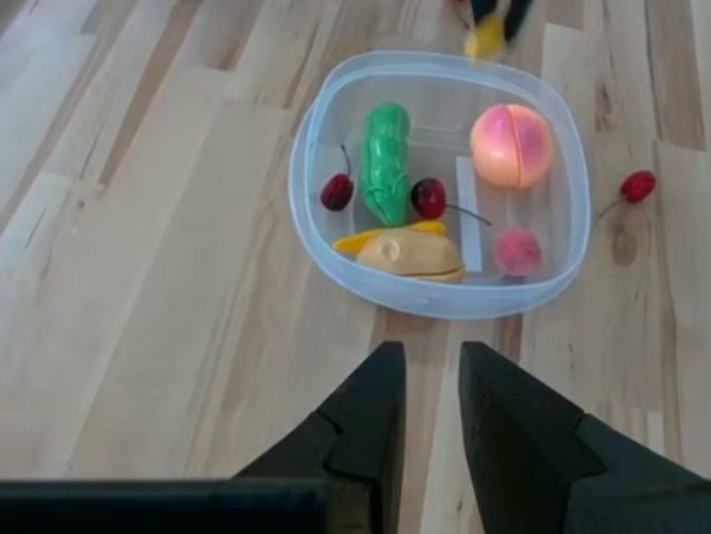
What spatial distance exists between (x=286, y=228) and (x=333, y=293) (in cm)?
5.2

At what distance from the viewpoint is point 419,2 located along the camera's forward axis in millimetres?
448

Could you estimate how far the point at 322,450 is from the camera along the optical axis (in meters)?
0.064

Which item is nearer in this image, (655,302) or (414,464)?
(414,464)

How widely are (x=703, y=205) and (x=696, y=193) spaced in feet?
0.034

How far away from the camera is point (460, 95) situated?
362 mm

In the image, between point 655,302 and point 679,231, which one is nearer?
point 655,302

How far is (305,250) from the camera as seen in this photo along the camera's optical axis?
1.114ft

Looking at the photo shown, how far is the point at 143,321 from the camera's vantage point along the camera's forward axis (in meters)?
0.313

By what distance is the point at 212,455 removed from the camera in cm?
28.4

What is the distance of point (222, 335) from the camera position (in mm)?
312

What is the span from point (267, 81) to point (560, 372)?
0.275 m

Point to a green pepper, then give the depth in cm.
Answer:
(386,159), 33.2 cm

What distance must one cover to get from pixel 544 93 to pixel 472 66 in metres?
0.049

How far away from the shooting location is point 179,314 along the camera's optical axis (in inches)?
12.45

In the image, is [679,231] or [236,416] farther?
[679,231]

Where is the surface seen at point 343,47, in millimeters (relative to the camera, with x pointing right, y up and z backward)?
(-8, 163, -418)

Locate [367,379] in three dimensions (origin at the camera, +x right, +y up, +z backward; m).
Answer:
(0.002, -0.017, -0.086)

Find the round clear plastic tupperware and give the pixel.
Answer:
(327, 155)
